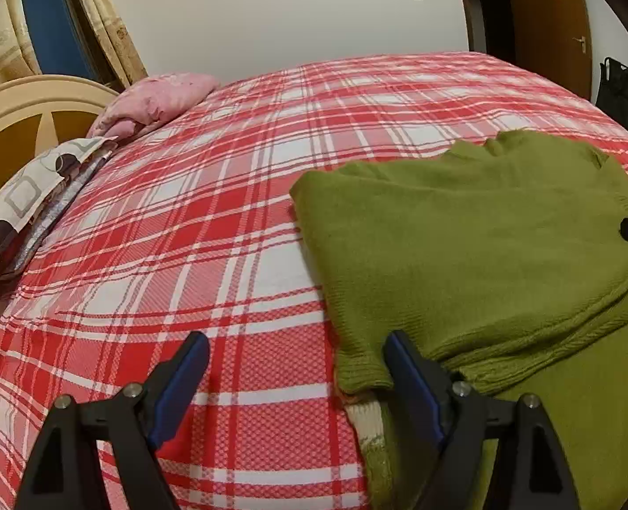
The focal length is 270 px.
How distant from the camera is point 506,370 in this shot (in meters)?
0.085

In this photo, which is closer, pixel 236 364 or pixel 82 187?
pixel 236 364

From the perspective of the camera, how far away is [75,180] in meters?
0.461

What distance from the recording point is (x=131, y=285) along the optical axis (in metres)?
0.192

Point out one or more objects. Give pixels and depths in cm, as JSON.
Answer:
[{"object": "green sweater", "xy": [471, 244], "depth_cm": 14.2}]

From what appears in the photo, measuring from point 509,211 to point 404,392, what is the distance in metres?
0.154

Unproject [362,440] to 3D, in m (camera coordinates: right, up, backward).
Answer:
(0.021, -0.075, -0.090)

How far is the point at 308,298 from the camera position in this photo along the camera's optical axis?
0.152 m

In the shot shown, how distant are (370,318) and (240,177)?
217mm

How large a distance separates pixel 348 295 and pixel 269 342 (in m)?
0.049

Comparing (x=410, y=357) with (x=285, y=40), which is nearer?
(x=410, y=357)

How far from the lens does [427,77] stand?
0.486 meters

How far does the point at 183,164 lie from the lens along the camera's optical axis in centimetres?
34.8

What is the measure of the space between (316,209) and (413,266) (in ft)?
0.234

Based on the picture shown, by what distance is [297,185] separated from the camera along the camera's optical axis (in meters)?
0.194

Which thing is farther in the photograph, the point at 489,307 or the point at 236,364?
the point at 236,364

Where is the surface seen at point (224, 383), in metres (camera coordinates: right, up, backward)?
(-0.046, -0.067, -0.123)

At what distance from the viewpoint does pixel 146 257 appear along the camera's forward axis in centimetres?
21.8
